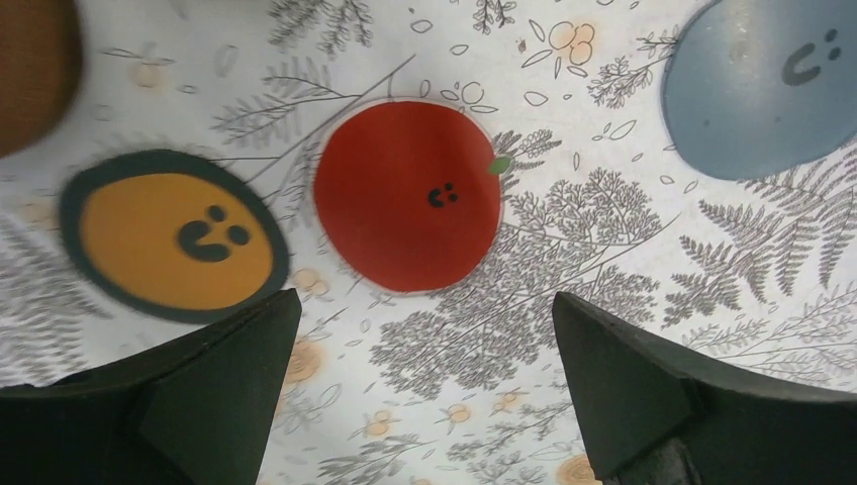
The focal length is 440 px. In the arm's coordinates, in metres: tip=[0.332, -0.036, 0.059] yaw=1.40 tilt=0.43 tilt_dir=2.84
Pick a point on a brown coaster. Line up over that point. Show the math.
Brown coaster: at (39, 25)
Going straight down, the gripper lands at: (419, 244)
Gap right in the image: about -0.118 m
Gap up in the image: about 0.086 m
Image right, in the arm's axes = (cos(yaw), sin(yaw)) = (cos(1.40), sin(1.40)) = (0.170, 0.985)
Image up, in the arm's axes = (-sin(yaw), cos(yaw)) = (-0.985, 0.170)
Move = gap right * image right + gap up * image up = -0.118 * (0.170, 0.985) + 0.086 * (-0.985, 0.170) = (-0.105, -0.102) m
New position = tip + move = (0.332, -0.036) + (-0.105, -0.102) = (0.227, -0.138) m
Length of the move = sqrt((-0.105)^2 + (-0.102)^2) = 0.146 m
Lined up to begin with (within 0.02 m)? 0.146 >= 0.02, so no
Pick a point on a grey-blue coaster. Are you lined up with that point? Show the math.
Grey-blue coaster: at (760, 83)
Going straight down, the gripper lands at: (419, 244)
Gap right in the image: about 0.132 m
Gap up in the image: about 0.066 m
Image right, in the arm's axes = (cos(yaw), sin(yaw)) = (cos(1.40), sin(1.40)) = (0.170, 0.985)
Image up, in the arm's axes = (-sin(yaw), cos(yaw)) = (-0.985, 0.170)
Move = gap right * image right + gap up * image up = 0.132 * (0.170, 0.985) + 0.066 * (-0.985, 0.170) = (-0.043, 0.141) m
New position = tip + move = (0.332, -0.036) + (-0.043, 0.141) = (0.289, 0.105) m
Length of the move = sqrt((-0.043)^2 + 0.141^2) = 0.147 m
Lined up (within 0.02 m)? 0.147 >= 0.02, so no
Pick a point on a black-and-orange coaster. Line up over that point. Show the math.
Black-and-orange coaster: at (174, 239)
Going straight down, the gripper lands at: (419, 244)
Gap right in the image: about -0.103 m
Gap up in the image: about 0.007 m
Image right, in the arm's axes = (cos(yaw), sin(yaw)) = (cos(1.40), sin(1.40)) = (0.170, 0.985)
Image up, in the arm's axes = (-sin(yaw), cos(yaw)) = (-0.985, 0.170)
Move = gap right * image right + gap up * image up = -0.103 * (0.170, 0.985) + 0.007 * (-0.985, 0.170) = (-0.024, -0.100) m
New position = tip + move = (0.332, -0.036) + (-0.024, -0.100) = (0.308, -0.136) m
Length of the move = sqrt((-0.024)^2 + (-0.100)^2) = 0.103 m
Lined up to begin with (within 0.02 m)? 0.103 >= 0.02, so no
